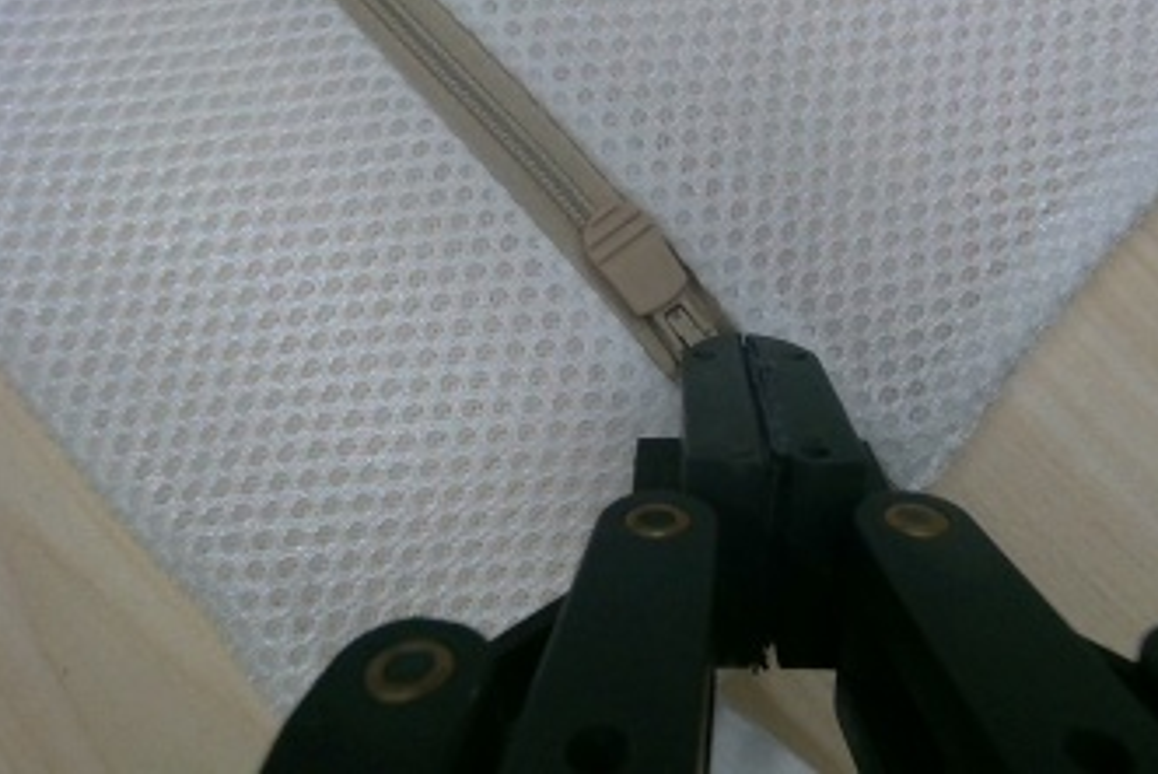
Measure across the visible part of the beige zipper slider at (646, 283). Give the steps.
Actual size ≈ 1.0 cm
Opposite edges: (625, 299), (682, 258)
Size in the image = √((682 − 625)² + (299 − 258)²) = 70 px
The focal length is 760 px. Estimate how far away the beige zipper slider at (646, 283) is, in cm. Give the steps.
Distance from the camera = focal length × actual size / size in the image = 760 × 1.0 / 70 = 10.9 cm
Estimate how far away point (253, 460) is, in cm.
11.5
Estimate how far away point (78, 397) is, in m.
0.116
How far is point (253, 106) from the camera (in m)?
0.124
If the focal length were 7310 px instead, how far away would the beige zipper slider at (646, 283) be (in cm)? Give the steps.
Distance from the camera = focal length × actual size / size in the image = 7310 × 1.0 / 70 = 104.4 cm
